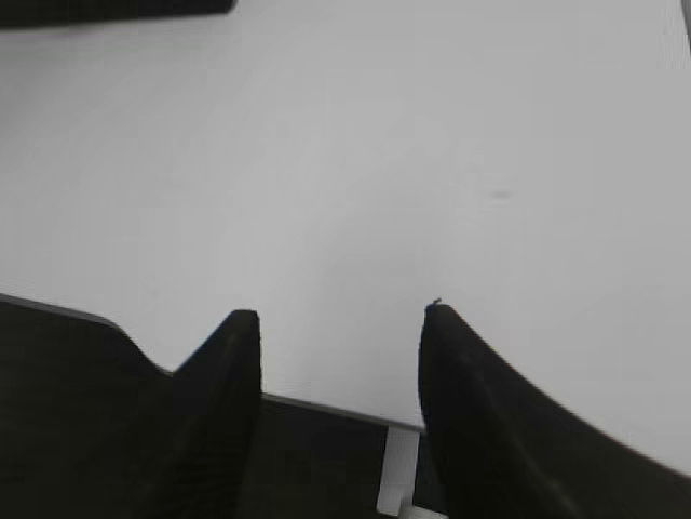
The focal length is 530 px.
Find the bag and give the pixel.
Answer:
[119,10]

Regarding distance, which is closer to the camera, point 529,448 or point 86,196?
point 529,448

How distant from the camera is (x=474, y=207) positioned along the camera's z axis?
1.263 ft

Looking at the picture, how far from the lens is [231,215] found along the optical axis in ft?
1.195

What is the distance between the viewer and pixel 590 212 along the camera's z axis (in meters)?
0.392

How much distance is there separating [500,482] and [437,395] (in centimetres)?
3.5

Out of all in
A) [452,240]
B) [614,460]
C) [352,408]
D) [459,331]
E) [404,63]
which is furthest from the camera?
[404,63]

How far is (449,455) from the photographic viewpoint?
0.322ft

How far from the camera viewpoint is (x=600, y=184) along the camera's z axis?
15.91 inches

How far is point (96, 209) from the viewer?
35.7 cm

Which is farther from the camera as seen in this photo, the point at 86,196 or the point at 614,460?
the point at 86,196

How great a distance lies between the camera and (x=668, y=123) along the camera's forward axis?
17.18 inches

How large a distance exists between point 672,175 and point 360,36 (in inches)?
10.69

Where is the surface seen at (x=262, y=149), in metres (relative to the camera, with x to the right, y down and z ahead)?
(-0.063, -0.066, 0.390)

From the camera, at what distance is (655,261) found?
1.245 feet

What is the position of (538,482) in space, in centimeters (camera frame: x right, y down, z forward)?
(2.2, 2.7, 6.0)

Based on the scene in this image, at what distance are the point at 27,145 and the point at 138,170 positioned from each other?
79mm

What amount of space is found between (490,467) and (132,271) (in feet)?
1.015
